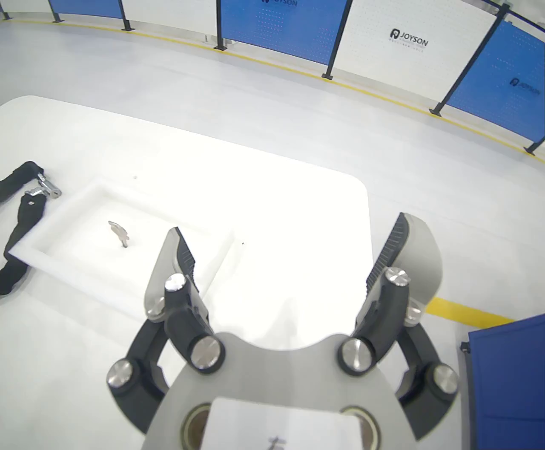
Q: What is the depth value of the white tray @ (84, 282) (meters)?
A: It's roughly 0.26 meters from the lens.
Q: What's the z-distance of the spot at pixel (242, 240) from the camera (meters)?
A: 0.35 meters or so.
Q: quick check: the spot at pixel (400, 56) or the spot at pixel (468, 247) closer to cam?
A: The spot at pixel (468, 247) is nearer.
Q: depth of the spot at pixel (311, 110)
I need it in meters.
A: It's about 2.04 meters away.
